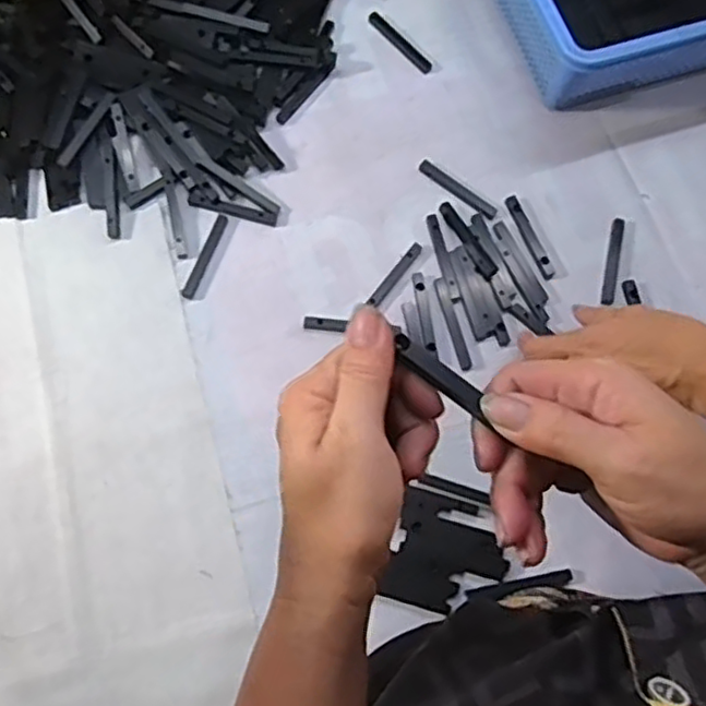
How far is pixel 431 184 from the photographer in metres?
0.60

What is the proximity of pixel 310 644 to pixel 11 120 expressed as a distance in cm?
51.6

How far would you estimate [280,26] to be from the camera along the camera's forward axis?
62.0 cm

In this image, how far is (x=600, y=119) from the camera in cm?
63.1

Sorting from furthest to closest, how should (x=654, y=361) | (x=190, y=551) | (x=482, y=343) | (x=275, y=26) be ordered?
(x=275, y=26) > (x=482, y=343) > (x=190, y=551) > (x=654, y=361)

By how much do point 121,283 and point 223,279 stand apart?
8.2cm

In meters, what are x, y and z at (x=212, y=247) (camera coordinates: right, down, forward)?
(-0.117, -0.088, 0.578)

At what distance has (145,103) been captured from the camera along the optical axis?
584mm

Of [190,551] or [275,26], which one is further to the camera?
[275,26]

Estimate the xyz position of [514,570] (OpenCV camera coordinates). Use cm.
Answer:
(11.5, 15.6, 51.4)

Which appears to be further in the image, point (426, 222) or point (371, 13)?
point (371, 13)

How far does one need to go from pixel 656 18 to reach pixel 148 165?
479 millimetres

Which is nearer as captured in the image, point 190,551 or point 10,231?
point 190,551

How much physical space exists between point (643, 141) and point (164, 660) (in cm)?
57.3

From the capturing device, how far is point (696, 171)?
627mm

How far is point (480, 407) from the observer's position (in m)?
0.29

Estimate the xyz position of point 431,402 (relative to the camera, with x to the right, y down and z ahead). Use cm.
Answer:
(3.3, 2.1, 29.9)

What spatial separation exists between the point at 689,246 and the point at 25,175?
1.835ft

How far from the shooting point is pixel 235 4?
62.3 centimetres

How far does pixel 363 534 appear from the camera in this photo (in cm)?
26.5

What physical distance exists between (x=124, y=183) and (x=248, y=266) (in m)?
0.13

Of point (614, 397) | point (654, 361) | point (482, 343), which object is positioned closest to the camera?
point (614, 397)

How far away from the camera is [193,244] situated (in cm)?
57.8
